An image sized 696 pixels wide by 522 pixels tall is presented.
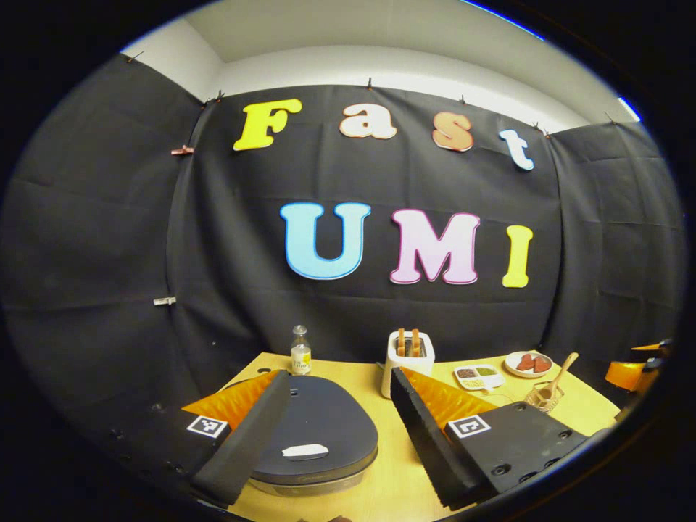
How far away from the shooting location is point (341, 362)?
31.30 inches

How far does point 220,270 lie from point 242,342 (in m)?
0.342

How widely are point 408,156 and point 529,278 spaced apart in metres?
0.748

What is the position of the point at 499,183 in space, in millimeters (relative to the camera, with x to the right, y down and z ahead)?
(622, -362, 754)

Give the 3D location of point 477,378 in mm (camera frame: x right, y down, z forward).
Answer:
(419, 424, 566)

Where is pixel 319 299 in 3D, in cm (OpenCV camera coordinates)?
(-10.1, 15.3, 80.7)

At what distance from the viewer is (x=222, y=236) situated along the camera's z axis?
80.5cm

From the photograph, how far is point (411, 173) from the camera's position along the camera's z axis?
81.4 cm

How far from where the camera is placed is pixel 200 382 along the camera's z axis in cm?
74.0

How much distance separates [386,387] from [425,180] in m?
0.813

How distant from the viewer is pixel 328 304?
0.807 meters

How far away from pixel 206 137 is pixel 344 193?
76.7 centimetres

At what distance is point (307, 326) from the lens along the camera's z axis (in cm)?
80.0

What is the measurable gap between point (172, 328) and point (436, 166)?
133.2 centimetres

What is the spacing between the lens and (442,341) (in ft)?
2.572

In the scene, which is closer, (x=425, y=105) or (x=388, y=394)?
(x=388, y=394)

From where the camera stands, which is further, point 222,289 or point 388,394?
point 222,289

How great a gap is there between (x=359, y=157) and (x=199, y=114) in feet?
3.015

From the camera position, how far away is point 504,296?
76.6 centimetres

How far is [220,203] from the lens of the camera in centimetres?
81.2
